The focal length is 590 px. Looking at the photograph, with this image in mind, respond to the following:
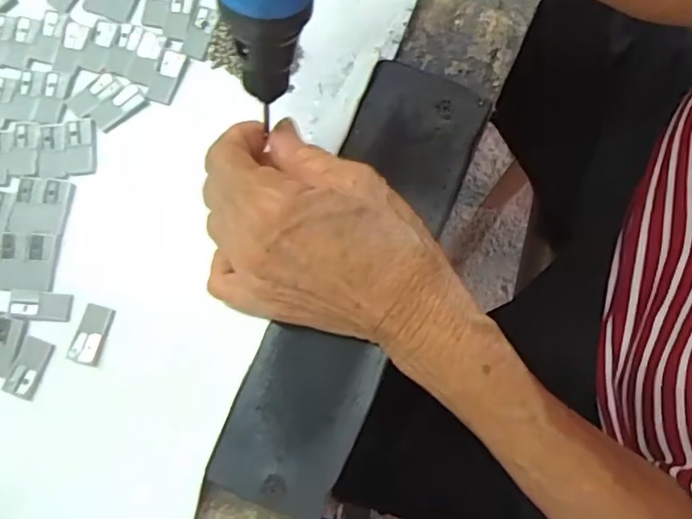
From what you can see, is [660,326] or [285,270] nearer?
[285,270]

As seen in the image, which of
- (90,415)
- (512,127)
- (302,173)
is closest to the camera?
(302,173)

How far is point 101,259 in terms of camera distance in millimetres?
287

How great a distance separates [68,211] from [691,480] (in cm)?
30.3

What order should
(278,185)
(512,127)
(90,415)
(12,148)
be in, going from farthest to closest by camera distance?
1. (512,127)
2. (12,148)
3. (90,415)
4. (278,185)

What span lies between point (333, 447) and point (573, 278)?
26.1cm

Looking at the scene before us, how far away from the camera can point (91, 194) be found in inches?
11.61

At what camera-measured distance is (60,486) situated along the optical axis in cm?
26.7

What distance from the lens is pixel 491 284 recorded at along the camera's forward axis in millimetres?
950

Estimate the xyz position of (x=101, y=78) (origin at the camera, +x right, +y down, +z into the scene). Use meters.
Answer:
(-0.126, -0.093, 0.307)

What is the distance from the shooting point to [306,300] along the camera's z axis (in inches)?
9.32

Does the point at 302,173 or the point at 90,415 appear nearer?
the point at 302,173

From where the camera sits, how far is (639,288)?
299 mm

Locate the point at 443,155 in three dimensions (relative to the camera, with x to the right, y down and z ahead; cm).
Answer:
(4.7, -5.0, 28.2)

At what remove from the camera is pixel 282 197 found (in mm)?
214

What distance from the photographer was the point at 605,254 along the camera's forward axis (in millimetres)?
436

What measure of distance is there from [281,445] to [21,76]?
231 mm

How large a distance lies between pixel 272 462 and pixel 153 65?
0.206 metres

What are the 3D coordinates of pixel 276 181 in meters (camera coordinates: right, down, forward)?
(-0.026, -0.029, 0.220)

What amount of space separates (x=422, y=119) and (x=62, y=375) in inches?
8.21

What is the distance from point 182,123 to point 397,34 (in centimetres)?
11.9

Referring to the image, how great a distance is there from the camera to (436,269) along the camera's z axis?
0.225m

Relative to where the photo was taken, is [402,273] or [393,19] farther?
[393,19]
